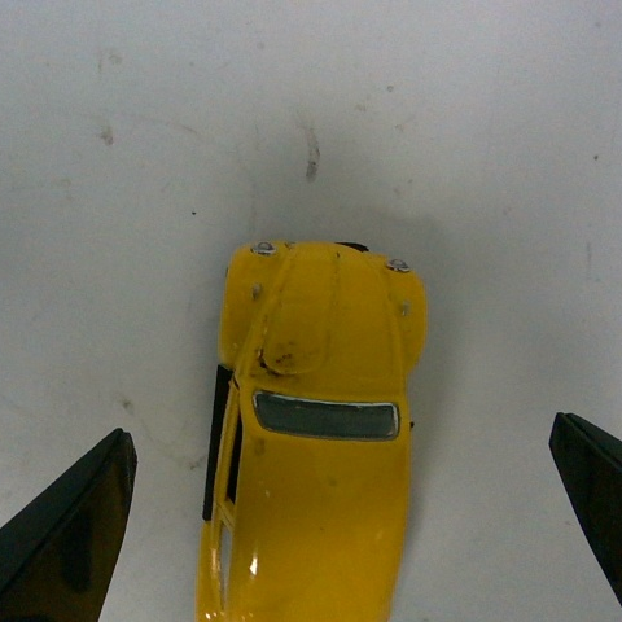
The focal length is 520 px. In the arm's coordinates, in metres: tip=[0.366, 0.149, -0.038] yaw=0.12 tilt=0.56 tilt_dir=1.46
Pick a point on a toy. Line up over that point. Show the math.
Toy: at (311, 507)
Spot straight below the gripper: (319, 432)
Gap right in the picture ~ -0.003 m
Gap up in the picture ~ -0.013 m
Picture right, in the arm's axes = (cos(yaw), sin(yaw)) = (cos(0.12), sin(0.12)) = (0.993, 0.120)
Picture up, in the arm's axes = (-sin(yaw), cos(yaw)) = (-0.120, 0.993)
Move = gap right * picture right + gap up * picture up = -0.003 * (0.993, 0.120) + (-0.013) * (-0.120, 0.993) = (-0.001, -0.013) m
New position = tip + move = (0.366, 0.149) + (-0.001, -0.013) = (0.365, 0.136) m
Distance to move = sqrt((-0.001)**2 + (-0.013)**2) = 0.013 m
Lined up to begin with (within 0.02 m)? 0.013 < 0.02, so yes
